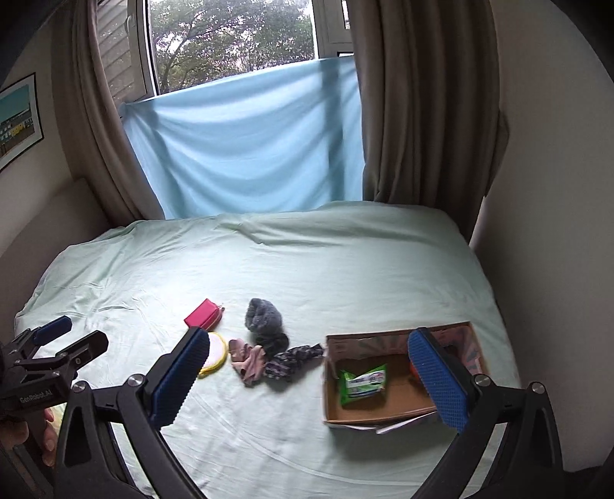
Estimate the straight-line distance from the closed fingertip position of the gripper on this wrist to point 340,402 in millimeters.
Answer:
377

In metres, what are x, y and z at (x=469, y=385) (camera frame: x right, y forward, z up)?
(0.059, 0.061, -0.044)

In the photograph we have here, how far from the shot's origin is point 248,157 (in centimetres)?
101.6

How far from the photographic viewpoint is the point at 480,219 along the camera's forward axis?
0.783 metres

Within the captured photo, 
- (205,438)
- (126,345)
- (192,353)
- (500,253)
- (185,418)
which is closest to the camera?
(192,353)

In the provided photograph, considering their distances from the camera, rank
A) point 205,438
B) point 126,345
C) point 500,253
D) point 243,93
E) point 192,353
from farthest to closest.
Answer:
point 243,93 > point 500,253 > point 126,345 > point 205,438 > point 192,353

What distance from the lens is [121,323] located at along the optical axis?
0.597 metres

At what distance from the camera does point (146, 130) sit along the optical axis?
2.940 ft

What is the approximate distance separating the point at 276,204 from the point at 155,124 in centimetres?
81.8

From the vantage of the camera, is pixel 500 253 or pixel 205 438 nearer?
pixel 205 438

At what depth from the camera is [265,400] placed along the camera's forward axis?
1.420ft

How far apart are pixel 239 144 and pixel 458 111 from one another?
37.46 inches

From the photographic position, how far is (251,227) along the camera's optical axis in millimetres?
844

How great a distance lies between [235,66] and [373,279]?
1048 millimetres

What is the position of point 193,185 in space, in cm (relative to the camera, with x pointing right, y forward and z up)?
(-61.7, 113.1, 41.6)

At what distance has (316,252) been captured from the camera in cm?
74.4

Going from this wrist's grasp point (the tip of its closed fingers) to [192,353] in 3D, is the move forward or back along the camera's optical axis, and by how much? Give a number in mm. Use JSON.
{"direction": "back", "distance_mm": 40}

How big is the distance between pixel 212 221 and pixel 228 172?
294mm

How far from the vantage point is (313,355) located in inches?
19.11

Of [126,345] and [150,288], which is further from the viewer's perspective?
[150,288]

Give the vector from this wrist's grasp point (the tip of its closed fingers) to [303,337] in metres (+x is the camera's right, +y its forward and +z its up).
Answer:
(-0.008, 0.410, -0.143)

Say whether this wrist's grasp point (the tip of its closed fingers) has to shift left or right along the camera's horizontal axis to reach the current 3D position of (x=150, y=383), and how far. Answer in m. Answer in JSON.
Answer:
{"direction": "left", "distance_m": 0.058}

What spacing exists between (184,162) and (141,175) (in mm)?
273

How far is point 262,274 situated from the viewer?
2.315ft

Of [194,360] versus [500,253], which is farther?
[500,253]

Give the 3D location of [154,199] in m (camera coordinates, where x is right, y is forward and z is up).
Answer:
(-0.883, 1.126, 0.365)

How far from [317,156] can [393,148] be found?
1.277 feet
